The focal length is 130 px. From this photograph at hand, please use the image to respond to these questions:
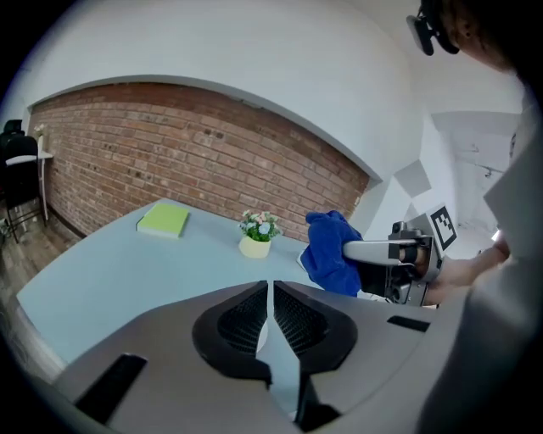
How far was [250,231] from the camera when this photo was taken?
46.7cm

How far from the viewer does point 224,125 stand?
58.6 centimetres

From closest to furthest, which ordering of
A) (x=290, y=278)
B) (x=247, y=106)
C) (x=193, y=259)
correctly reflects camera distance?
(x=193, y=259), (x=290, y=278), (x=247, y=106)

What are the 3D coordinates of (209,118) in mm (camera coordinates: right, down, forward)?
(-338, -547, 556)

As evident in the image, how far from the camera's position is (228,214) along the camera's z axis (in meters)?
0.76

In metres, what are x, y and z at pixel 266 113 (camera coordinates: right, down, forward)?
(-0.024, -0.586, 0.598)

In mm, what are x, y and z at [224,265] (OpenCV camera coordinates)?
(-154, 157, 395)

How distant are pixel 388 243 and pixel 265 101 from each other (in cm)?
71.1

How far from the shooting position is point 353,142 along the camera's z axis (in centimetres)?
59.7

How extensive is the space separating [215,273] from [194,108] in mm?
829

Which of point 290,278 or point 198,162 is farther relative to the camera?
point 198,162

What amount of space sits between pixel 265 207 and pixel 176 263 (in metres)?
0.56

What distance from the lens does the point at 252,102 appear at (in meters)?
0.52

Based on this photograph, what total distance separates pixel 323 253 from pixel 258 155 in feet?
2.20

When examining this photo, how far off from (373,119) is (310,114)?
1.534 ft

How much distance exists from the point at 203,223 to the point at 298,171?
604 mm

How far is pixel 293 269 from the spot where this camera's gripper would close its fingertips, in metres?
0.46

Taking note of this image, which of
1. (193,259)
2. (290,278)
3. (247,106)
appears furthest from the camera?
(247,106)

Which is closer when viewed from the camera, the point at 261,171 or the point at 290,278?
the point at 290,278

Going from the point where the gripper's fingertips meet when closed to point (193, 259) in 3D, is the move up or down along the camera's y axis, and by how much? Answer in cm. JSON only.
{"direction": "down", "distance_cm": 7.8}

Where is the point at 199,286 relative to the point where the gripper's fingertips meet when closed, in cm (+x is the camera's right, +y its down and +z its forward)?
(-19.3, 12.3, 17.7)

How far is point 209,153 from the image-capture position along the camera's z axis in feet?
2.05

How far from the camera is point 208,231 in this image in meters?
0.54

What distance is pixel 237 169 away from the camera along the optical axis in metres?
0.68

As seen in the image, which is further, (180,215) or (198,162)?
(198,162)

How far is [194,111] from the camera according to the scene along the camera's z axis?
524 mm

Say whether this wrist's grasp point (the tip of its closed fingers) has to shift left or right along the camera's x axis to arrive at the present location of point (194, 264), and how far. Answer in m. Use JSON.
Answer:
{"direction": "left", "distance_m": 0.240}
